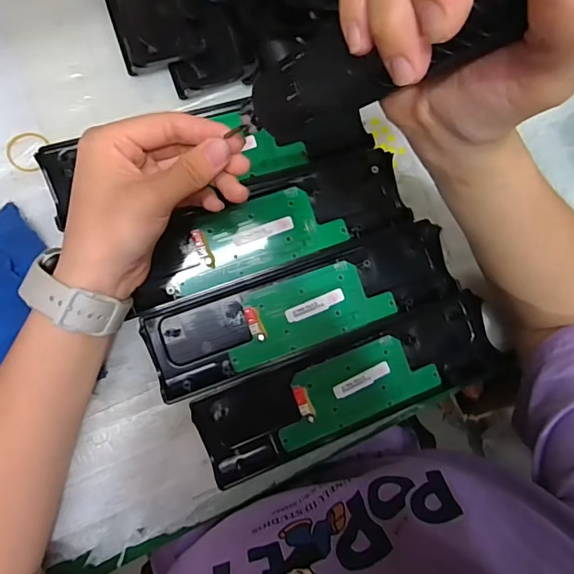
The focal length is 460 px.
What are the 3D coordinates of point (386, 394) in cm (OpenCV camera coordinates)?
(8.0, 8.7, 36.5)

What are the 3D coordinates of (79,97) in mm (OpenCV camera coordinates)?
(-161, -146, 359)

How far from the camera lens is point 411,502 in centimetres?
27.3

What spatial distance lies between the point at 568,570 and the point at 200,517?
9.83 inches

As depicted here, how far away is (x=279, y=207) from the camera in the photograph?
0.36 m

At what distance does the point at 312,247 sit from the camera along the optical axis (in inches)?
14.36

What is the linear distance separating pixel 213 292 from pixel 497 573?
251mm

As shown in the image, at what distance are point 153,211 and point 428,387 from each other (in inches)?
10.03

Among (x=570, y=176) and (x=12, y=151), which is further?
(x=570, y=176)

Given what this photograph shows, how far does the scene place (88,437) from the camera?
33.9 centimetres

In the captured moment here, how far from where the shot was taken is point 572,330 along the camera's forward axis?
30.8 cm

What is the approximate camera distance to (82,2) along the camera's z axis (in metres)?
0.36

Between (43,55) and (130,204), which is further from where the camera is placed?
(43,55)

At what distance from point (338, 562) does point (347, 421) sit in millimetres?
109

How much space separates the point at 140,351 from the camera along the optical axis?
1.136ft

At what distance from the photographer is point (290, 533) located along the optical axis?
0.30 metres

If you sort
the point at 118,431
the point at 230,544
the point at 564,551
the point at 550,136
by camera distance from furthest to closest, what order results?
the point at 550,136 > the point at 118,431 > the point at 230,544 > the point at 564,551

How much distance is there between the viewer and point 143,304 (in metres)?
0.35

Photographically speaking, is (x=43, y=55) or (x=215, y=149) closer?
(x=215, y=149)

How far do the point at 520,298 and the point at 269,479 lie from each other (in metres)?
0.23

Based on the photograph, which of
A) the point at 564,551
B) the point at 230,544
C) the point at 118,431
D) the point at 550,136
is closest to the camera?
the point at 564,551

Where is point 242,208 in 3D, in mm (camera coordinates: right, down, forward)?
(-35, -62, 362)

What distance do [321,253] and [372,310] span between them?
6.2 centimetres
